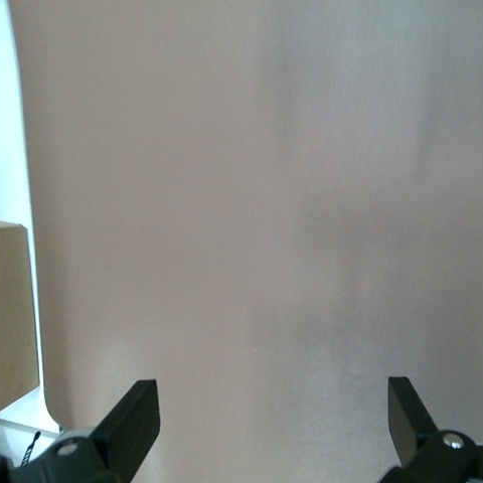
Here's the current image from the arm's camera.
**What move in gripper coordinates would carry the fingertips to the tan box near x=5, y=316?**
24 cm to the left, 2 cm down, 16 cm forward

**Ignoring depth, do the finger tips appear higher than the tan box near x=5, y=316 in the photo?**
no

